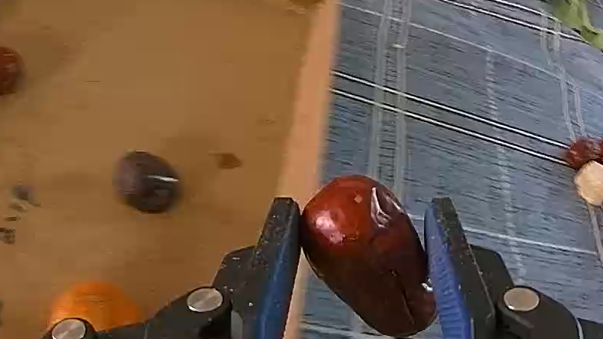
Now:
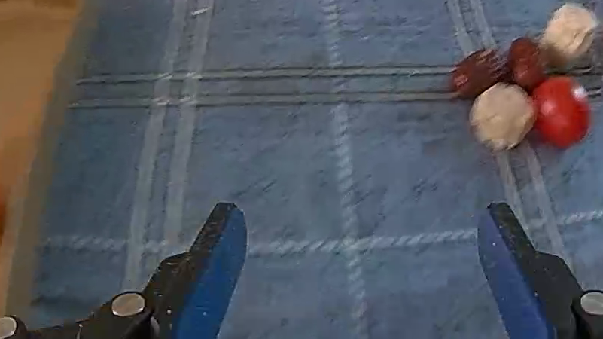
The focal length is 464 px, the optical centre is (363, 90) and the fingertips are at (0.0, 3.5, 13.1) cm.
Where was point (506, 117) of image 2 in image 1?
[602, 183]
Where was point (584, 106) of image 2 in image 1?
out of view
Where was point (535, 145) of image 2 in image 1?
out of view
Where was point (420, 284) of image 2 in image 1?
[552, 274]
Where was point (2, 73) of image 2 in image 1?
[233, 30]
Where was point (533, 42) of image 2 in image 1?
out of view
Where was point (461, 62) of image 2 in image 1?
[576, 142]
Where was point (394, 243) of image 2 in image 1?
[536, 245]
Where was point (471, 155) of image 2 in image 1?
[575, 203]
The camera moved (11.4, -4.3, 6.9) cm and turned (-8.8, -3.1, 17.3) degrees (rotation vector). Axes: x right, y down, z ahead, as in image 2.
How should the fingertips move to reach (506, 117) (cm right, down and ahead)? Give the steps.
Match in image 1: (602, 183)
Lens distortion: too large to triangulate
Estimated depth: about 20.0 cm
Right of the camera: about 6.4 cm
Down from the camera: about 1.2 cm
Offset = (right, down, depth) - fingertips = (6.4, 1.2, 20.0) - (0.0, 3.5, 13.1) = (6.4, -2.3, 6.9) cm
Between the fingers? no
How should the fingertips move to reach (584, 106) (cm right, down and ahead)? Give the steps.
Match in image 1: out of view, so can't triangulate
Estimated depth: about 20.0 cm
Right of the camera: about 10.4 cm
Down from the camera: about 0.8 cm
Offset = (right, down, depth) - fingertips = (10.4, 0.8, 20.0) - (0.0, 3.5, 13.1) = (10.4, -2.7, 6.9) cm
Between the fingers? no
